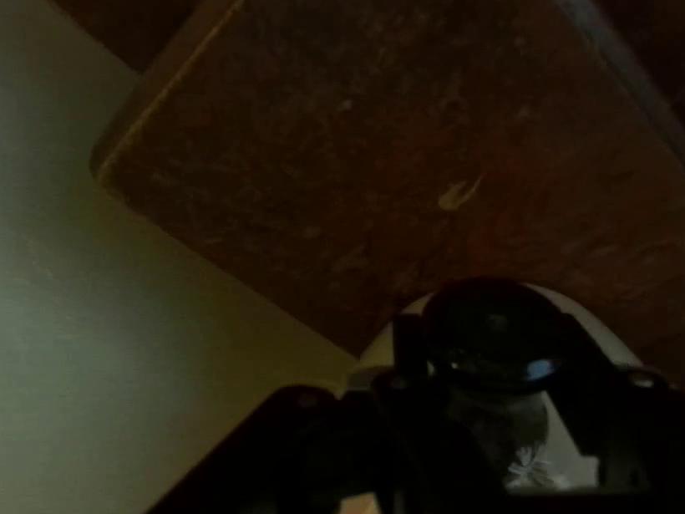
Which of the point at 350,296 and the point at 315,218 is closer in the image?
the point at 315,218

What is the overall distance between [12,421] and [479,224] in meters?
0.352

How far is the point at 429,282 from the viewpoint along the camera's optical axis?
351mm

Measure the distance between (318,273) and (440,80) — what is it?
0.139 meters

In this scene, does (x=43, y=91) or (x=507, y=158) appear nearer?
(x=507, y=158)

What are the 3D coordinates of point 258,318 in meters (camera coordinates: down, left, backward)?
(0.056, 0.076, -0.563)

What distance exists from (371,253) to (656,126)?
0.153m

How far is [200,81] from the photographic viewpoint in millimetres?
276

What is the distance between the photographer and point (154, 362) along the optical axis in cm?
50.0

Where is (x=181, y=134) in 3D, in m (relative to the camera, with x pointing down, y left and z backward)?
(-0.058, 0.076, -0.297)

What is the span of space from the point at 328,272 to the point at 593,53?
18.0 centimetres

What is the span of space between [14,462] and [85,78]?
0.273 metres

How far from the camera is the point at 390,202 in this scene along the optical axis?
1.024 ft

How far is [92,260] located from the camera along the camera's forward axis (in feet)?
1.590

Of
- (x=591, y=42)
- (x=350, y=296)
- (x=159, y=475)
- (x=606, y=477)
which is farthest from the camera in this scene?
(x=159, y=475)

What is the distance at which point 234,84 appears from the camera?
27.5 centimetres

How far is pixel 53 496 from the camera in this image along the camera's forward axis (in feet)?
1.468

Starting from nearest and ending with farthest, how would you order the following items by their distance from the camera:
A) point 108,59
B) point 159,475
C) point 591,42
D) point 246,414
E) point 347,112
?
point 591,42, point 347,112, point 108,59, point 159,475, point 246,414

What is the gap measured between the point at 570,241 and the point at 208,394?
0.336 m

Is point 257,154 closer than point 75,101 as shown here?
Yes

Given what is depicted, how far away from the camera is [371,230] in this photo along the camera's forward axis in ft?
1.072

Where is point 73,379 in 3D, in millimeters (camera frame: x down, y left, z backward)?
(91, 199, -463)

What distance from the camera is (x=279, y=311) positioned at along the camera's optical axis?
0.577m
